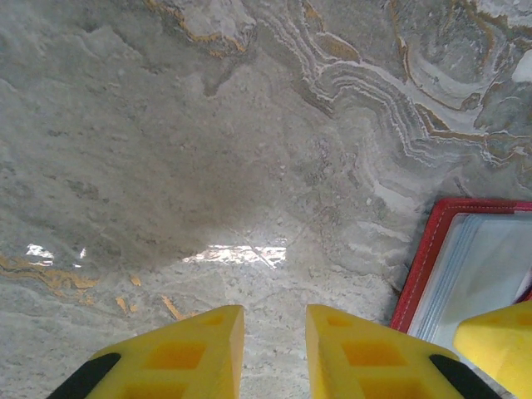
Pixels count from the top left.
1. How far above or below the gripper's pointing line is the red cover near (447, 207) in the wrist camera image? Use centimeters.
up by 1.0
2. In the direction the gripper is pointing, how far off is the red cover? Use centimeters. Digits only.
5.5
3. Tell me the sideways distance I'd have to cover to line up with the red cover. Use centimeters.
right by 7.3
